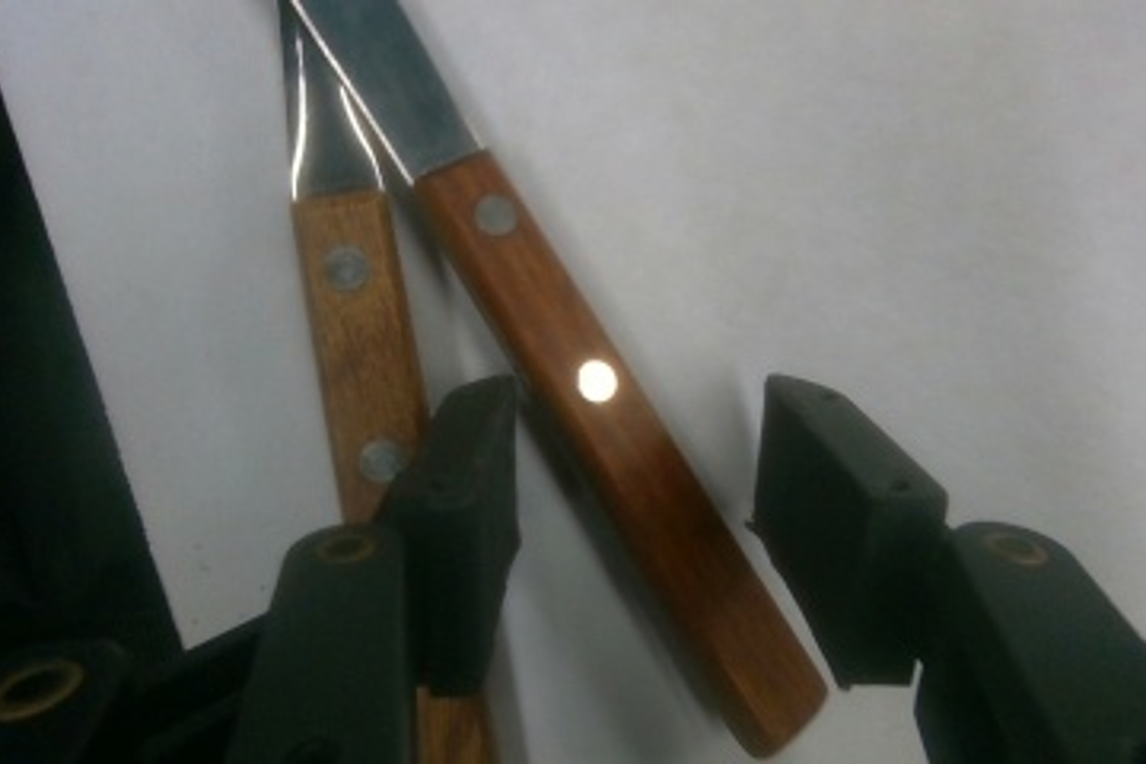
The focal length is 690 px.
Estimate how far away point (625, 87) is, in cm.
11.4
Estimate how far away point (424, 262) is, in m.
0.11
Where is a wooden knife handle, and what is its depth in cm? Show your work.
Pixel: (730, 628)
Edges: (585, 473), (662, 427)
Apparent size = √((662 - 585)² + (473 - 427)²) = 90 px
Actual size ≈ 1.3 cm
Depth = focal length · actual size / apparent size = 690 · 1.3 / 90 = 10.0 cm
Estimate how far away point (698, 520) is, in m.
0.10
